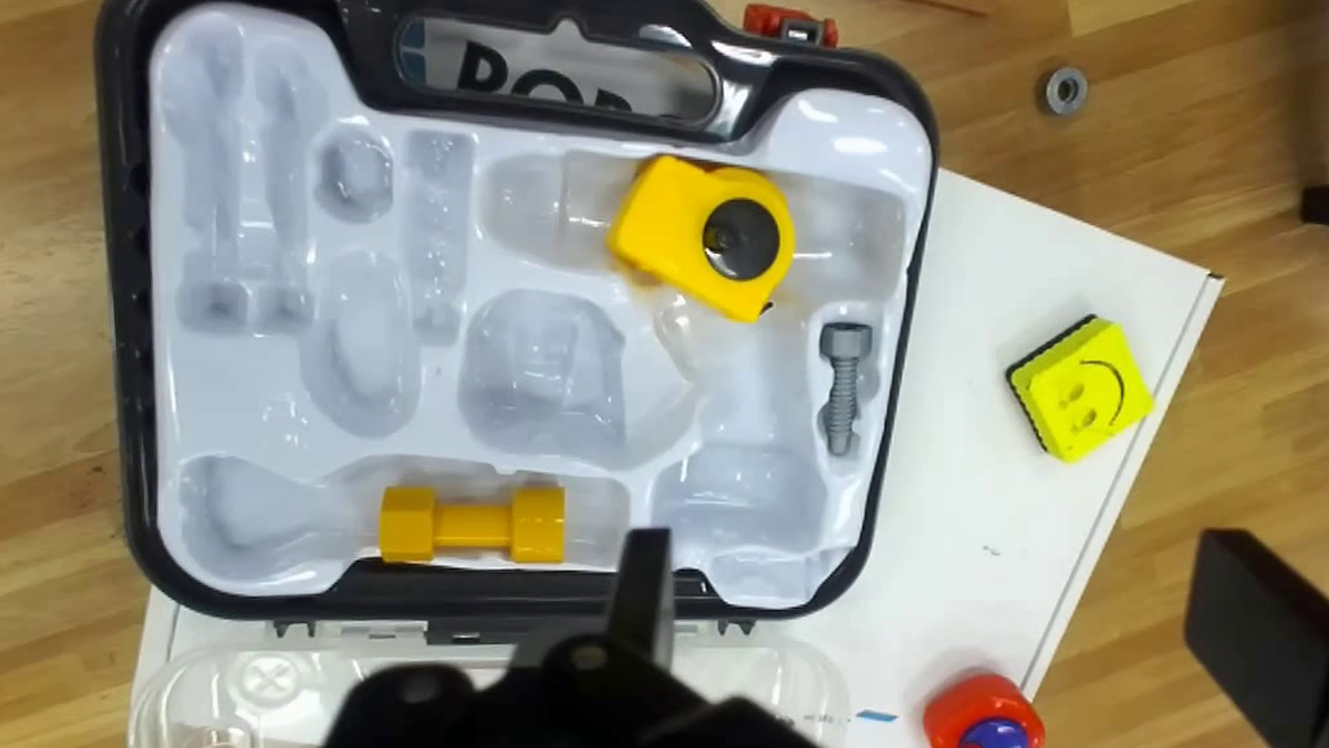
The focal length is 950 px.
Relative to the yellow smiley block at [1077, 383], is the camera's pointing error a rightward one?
No.

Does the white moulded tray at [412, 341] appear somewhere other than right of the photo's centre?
Yes.

